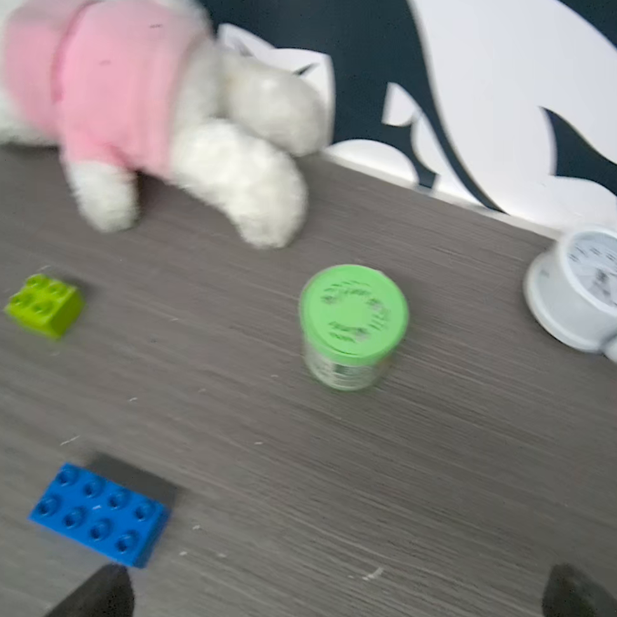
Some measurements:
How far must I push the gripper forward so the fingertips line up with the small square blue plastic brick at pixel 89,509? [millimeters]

About 107 mm, forward only.

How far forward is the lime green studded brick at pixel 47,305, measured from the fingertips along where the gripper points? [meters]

About 0.206 m, forward only.

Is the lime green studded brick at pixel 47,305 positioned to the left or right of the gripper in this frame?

Left, that's it.

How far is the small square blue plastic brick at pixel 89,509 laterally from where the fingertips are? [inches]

Roughly 5.7 in left for the small square blue plastic brick at pixel 89,509.

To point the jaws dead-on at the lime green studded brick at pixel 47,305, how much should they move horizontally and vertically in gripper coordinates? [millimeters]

Aligning the claw with the lime green studded brick at pixel 47,305 in the gripper's own frame takes 209 mm left and 21 mm down.

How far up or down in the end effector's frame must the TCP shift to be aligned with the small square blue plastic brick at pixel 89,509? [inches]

The up/down move of the end effector in its own frame that lines it up with the small square blue plastic brick at pixel 89,509 is 3.6 in down.

